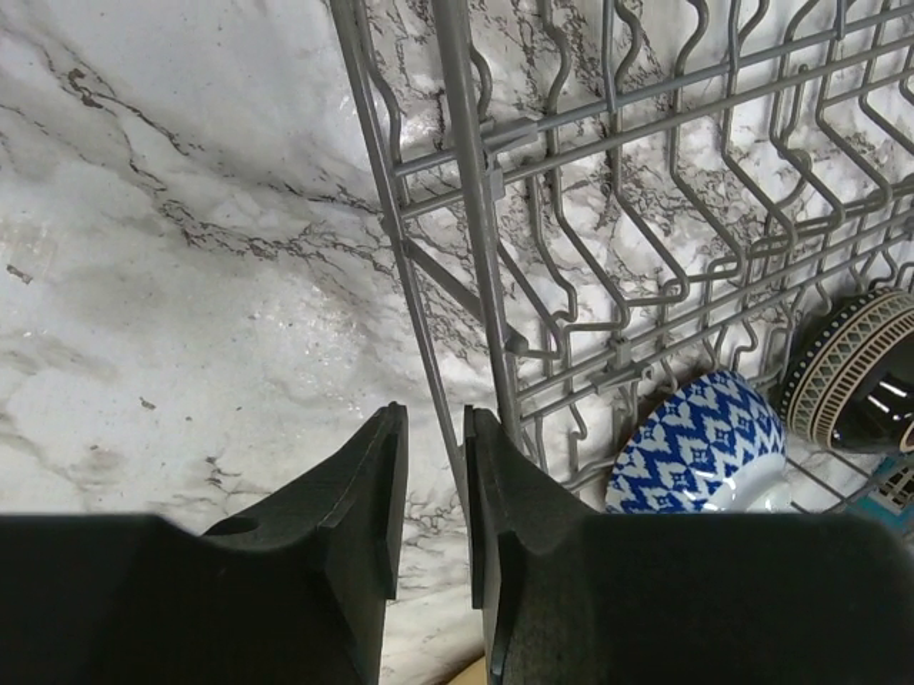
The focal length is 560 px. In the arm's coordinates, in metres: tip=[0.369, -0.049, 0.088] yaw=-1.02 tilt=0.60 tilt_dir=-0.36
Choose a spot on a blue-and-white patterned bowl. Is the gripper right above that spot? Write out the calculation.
Blue-and-white patterned bowl: pixel (706, 453)
Spot straight below the gripper: (350, 315)
Offset right in the picture ≈ 0.165 m
Offset up in the picture ≈ -0.099 m
Picture right, in the arm's axes = (cos(yaw), sin(yaw)) = (cos(-1.02), sin(-1.02)) = (0.523, -0.852)
Picture up, in the arm's axes = (-sin(yaw), cos(yaw)) = (0.852, 0.523)
Move = offset right × picture right + offset up × picture up = 0.165 × (0.523, -0.852) + (-0.099) × (0.852, 0.523) = (0.002, -0.192) m
Target = tip + move = (0.369, -0.049) + (0.002, -0.192) = (0.371, -0.241) m
Length of the move = √(0.002² + (-0.192)²) = 0.192 m
Lined up (within 0.02 m)? 0.192 ≥ 0.02, so no
